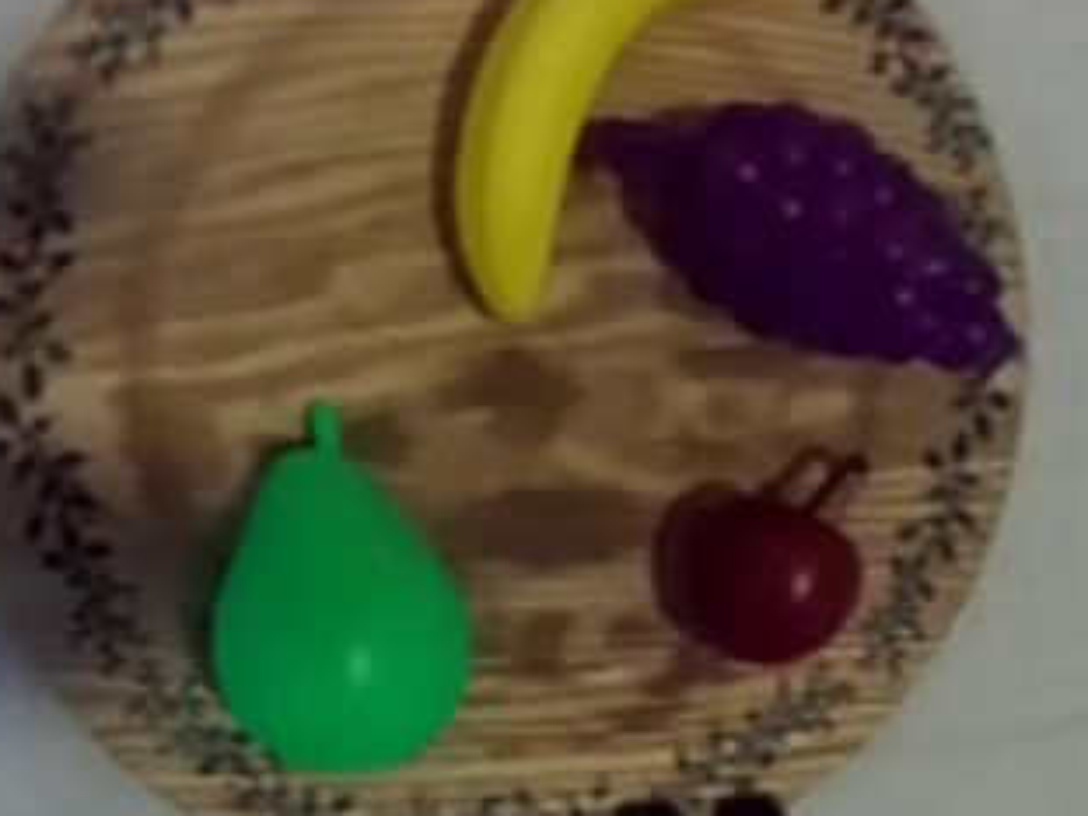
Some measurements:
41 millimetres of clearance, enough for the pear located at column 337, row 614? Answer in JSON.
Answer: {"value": false}
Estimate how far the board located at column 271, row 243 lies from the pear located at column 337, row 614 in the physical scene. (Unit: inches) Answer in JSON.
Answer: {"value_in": 4}
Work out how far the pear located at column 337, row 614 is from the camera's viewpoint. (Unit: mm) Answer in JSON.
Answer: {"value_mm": 336}
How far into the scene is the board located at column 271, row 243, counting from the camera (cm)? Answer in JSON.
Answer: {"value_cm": 37}
